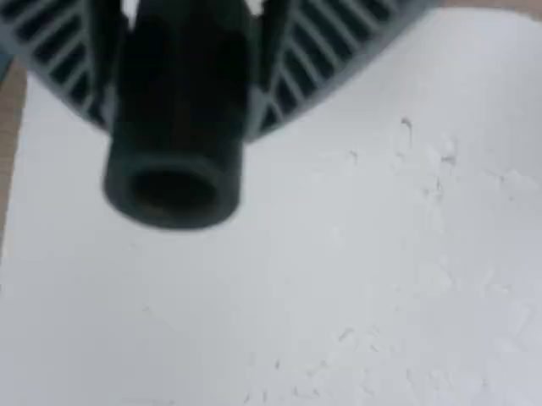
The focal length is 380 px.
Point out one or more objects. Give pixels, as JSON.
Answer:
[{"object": "black sleeve", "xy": [174, 168]}]

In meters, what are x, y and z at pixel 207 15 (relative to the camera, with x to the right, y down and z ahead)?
(-0.012, -0.039, 0.083)

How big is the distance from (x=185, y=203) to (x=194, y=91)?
25 mm

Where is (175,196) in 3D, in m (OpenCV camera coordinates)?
(-0.020, 0.000, 0.086)

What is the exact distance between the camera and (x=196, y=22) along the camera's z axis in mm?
81

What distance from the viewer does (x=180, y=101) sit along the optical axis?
0.244 ft

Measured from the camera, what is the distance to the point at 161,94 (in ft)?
0.245

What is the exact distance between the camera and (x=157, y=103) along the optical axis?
74 millimetres

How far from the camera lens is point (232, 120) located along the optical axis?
0.261 ft

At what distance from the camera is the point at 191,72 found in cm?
7.7

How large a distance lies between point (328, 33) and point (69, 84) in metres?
0.052

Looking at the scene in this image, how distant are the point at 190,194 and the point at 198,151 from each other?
0.63 inches

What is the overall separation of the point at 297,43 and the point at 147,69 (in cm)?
3.0

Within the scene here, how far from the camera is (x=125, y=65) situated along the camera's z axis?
3.14 inches

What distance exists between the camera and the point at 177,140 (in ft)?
0.236
